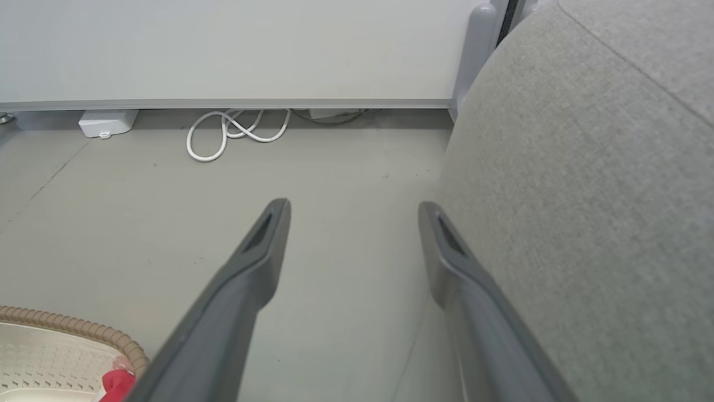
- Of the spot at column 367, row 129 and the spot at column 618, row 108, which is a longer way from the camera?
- The spot at column 367, row 129.
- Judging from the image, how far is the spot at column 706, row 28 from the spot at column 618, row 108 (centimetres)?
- Around 5.7 cm.
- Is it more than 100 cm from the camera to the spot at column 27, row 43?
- Nope.
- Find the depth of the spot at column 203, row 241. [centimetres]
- Around 47.6 cm.
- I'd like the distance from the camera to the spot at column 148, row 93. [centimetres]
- Around 59.0 cm.
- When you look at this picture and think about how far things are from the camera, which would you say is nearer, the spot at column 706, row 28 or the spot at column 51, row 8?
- The spot at column 706, row 28.
